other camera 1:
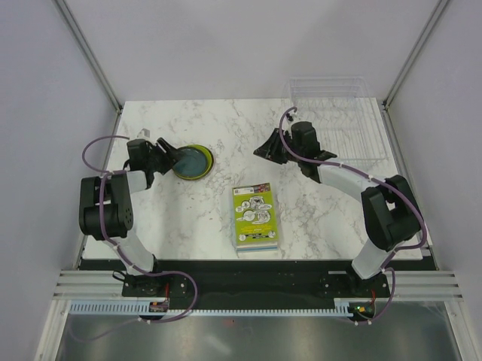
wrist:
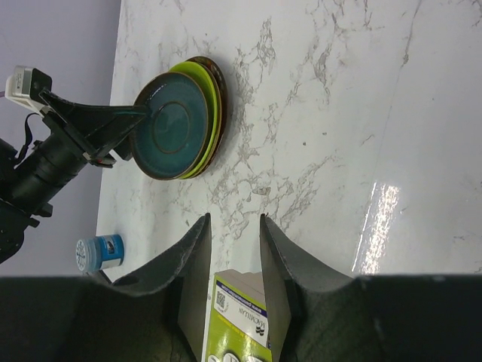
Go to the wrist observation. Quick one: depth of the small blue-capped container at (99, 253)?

54.3 cm

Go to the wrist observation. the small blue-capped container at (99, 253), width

6.1 cm

